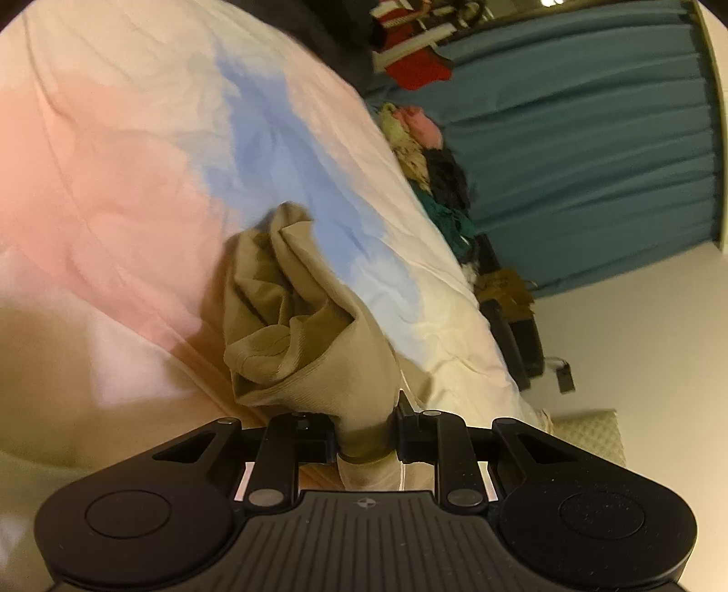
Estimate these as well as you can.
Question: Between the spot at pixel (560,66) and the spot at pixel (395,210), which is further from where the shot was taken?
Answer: spot at pixel (560,66)

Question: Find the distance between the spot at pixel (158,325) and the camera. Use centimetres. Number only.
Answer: 16.5

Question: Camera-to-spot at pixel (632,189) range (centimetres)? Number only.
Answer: 135.2

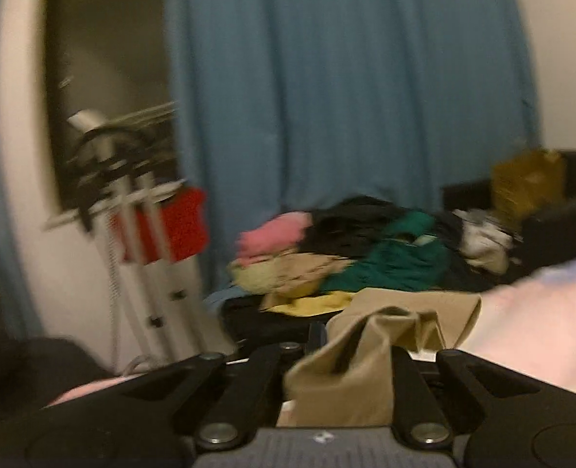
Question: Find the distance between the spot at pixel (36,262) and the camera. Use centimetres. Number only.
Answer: 140.5

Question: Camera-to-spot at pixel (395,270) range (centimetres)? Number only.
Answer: 95.6

